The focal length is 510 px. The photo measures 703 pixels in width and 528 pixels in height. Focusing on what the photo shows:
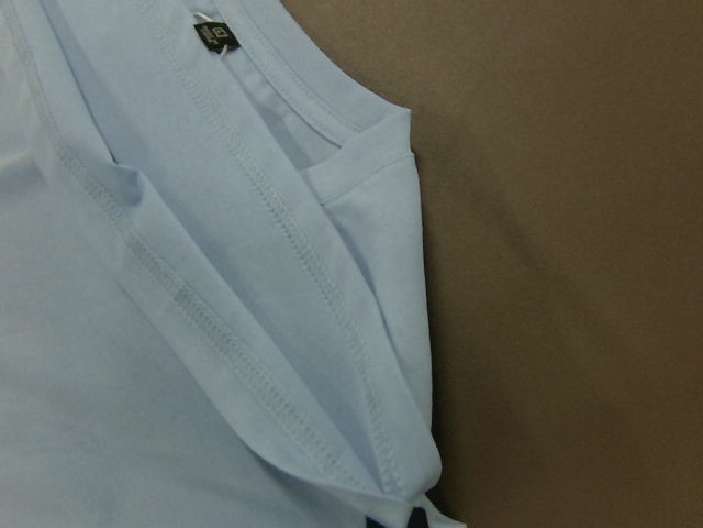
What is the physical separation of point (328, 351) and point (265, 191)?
2.78 inches

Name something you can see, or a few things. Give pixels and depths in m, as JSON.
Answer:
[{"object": "fabric", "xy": [166, 331], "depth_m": 0.207}]

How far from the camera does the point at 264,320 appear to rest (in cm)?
20.1

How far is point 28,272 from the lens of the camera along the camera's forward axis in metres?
0.225

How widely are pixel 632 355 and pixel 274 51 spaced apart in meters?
0.186

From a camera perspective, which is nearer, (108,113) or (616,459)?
(616,459)

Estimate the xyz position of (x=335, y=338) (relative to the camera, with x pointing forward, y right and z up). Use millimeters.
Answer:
(192, -7, -29)

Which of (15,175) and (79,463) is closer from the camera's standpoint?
(79,463)

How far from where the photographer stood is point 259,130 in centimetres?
21.4

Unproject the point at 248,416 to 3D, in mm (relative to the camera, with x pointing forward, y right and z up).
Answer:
(185, -38, -56)

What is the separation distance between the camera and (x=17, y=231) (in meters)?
0.229

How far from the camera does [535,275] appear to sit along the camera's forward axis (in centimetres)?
18.9

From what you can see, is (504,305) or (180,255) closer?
(504,305)

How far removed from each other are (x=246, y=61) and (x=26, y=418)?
0.179m

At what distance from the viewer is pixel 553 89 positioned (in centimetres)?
19.7

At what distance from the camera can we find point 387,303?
0.192 m

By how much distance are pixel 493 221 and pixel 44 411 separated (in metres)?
0.201

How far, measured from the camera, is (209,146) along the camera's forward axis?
8.55 inches
